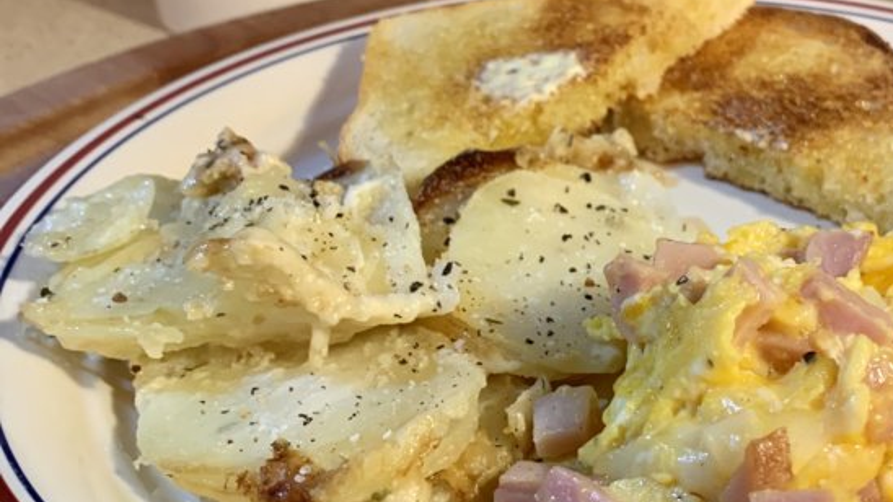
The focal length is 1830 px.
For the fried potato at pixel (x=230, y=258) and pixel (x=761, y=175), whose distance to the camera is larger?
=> Pixel (x=761, y=175) is farther.
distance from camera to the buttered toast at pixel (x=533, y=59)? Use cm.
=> About 50.9 cm.
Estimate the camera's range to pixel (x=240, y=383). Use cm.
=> Pixel (x=240, y=383) sits about 39.7 cm away.
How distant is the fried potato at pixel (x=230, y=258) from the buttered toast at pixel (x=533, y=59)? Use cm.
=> ~14.2 cm
